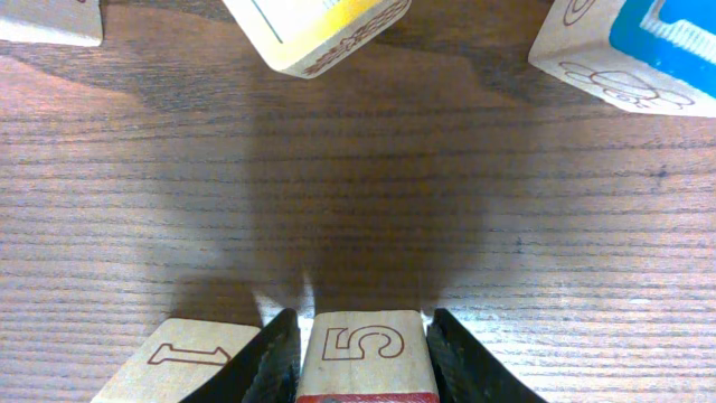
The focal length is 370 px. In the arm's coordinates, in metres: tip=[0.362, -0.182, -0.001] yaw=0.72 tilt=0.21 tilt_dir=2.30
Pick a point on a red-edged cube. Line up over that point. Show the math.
Red-edged cube: at (364, 347)
Spot straight below the gripper: (357, 330)
Gap right in the picture ≈ 0.001 m
Gap up in the picture ≈ 0.006 m, after correcting for the viewing angle (in raw pixels, the point is below the landing spot)
Picture right, in the arm's axes = (cos(yaw), sin(yaw)) = (cos(0.72), sin(0.72)) = (0.752, 0.659)
Picture up, in the arm's axes = (-sin(yaw), cos(yaw)) = (-0.659, 0.752)
Move = gap right · picture right + gap up · picture up = 0.001 · (0.752, 0.659) + 0.006 · (-0.659, 0.752) = (-0.003, 0.005) m
Target = tip + move = (0.362, -0.182) + (-0.003, 0.005) = (0.359, -0.177) m
Length of the move = √((-0.003)² + 0.005²) = 0.006 m
Lined up before moving (within 0.02 m)? 0.006 < 0.02, so yes
